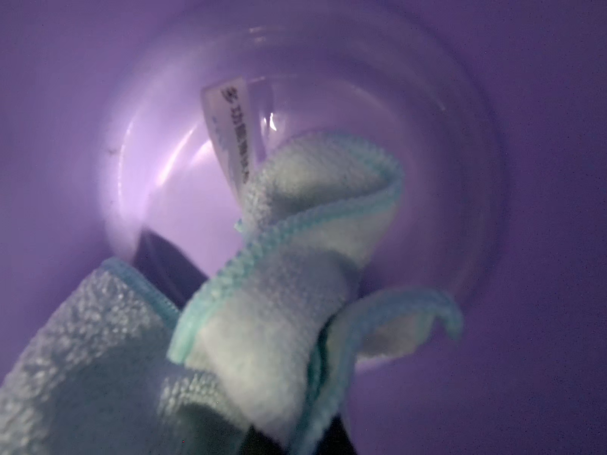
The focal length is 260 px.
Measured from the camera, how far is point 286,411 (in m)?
0.061

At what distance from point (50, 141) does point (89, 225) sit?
3.6 cm

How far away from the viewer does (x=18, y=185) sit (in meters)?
0.104

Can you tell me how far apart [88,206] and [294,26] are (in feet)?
0.397

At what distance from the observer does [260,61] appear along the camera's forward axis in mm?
113

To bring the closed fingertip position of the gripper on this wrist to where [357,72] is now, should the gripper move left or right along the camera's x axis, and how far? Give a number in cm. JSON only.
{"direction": "right", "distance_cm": 2.6}

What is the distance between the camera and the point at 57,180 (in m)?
0.107

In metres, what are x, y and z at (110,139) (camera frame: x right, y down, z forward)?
(-0.085, -0.036, 0.108)

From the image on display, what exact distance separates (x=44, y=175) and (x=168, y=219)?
0.174ft

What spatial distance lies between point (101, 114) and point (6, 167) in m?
0.044

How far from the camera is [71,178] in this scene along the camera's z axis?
0.108 metres

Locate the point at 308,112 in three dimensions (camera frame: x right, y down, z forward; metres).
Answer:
(0.002, -0.051, 0.121)

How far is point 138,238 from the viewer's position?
0.395ft

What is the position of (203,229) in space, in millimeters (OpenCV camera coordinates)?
(-49, 1, 122)

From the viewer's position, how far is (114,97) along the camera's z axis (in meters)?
0.105

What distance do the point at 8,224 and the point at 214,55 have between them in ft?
0.375

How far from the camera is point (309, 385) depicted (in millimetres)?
66

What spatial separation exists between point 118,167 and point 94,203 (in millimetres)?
20

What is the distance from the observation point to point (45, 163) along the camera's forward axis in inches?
4.11

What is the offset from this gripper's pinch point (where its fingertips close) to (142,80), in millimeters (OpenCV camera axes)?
(-70, -109, 11)

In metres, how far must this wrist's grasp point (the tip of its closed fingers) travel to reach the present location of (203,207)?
0.080
